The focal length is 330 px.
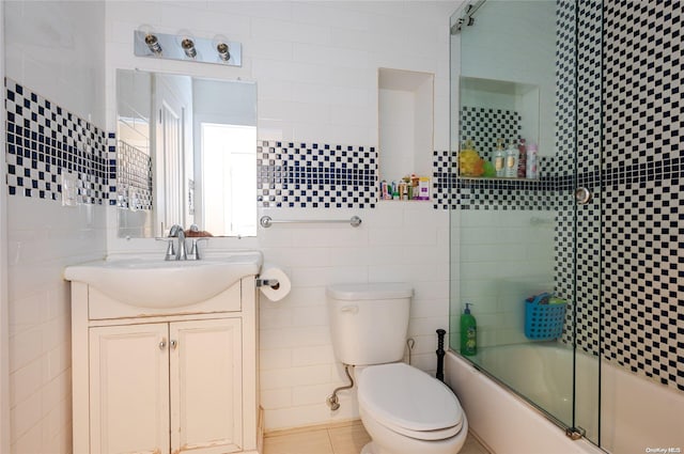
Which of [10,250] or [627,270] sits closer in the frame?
[10,250]

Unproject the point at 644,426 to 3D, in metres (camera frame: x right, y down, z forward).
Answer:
(1.24, 0.82, 1.34)

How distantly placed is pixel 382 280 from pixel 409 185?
571 millimetres

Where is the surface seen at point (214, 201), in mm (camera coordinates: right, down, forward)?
(-643, -129, 1651)

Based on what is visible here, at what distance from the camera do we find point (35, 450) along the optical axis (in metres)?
1.08

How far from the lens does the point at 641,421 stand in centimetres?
136

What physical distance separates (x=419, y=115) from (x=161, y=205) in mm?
1514

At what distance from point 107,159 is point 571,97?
1.99m

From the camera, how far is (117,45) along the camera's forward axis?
1.52 m

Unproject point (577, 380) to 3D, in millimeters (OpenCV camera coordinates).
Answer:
(853, 557, 1187)

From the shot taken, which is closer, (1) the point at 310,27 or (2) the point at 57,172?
(2) the point at 57,172

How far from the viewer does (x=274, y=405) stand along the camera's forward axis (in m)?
1.70

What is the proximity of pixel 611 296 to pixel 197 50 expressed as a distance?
233 cm

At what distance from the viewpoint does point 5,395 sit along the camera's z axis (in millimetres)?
943

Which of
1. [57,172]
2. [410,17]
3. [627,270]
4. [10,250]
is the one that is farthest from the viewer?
[410,17]

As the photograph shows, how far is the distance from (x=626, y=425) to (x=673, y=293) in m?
0.58

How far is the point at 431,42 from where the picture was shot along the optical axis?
188cm

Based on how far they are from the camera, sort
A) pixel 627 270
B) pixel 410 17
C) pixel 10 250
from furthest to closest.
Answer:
pixel 410 17 → pixel 627 270 → pixel 10 250

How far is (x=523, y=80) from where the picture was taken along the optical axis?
60.0 inches

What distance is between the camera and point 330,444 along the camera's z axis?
1616 millimetres

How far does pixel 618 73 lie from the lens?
1557mm

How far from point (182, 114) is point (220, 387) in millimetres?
1273
